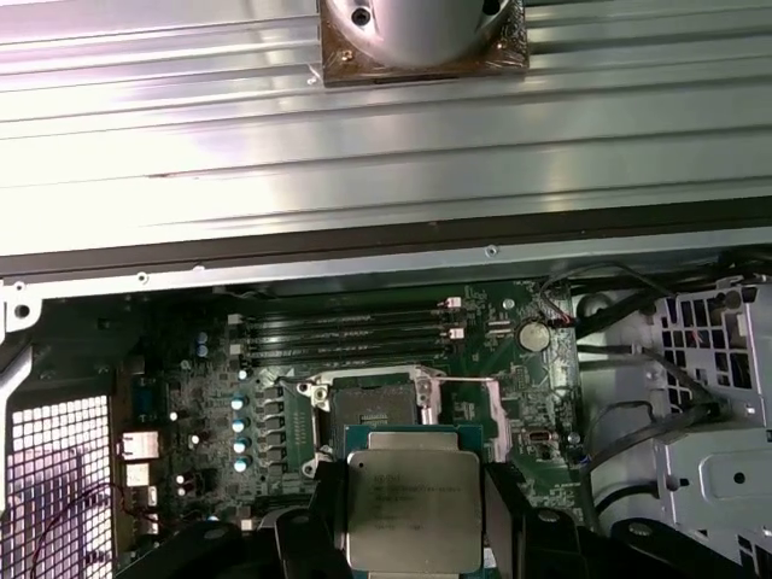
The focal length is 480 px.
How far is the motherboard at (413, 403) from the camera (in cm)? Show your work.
Actual size ≈ 30.2 cm
Edges: (136, 414), (579, 398)
Size in pixels = sqrt((579 - 136)^2 + (414 - 398)^2) = 443 px
Distance = focal length * actual size / size in pixels = 480 * 30.2 / 443 = 32.7 cm
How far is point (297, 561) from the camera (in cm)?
9.1
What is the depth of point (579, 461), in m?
0.314
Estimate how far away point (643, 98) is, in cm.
37.0
